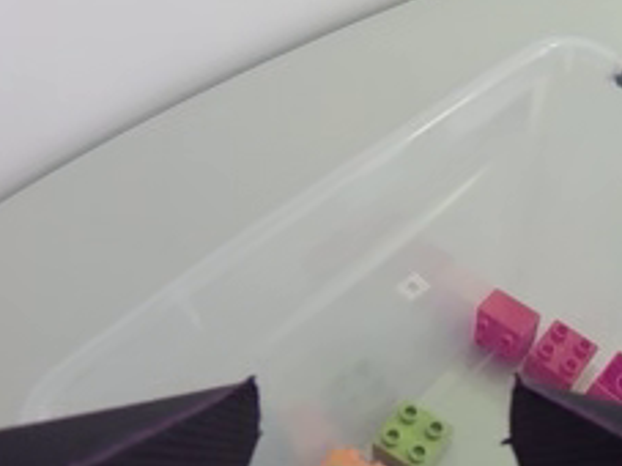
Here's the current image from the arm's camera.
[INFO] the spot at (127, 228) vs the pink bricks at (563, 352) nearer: The pink bricks at (563, 352)
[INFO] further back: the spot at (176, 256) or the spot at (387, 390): The spot at (176, 256)
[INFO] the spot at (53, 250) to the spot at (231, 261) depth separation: 240 millimeters
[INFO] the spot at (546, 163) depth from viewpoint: 299 millimeters
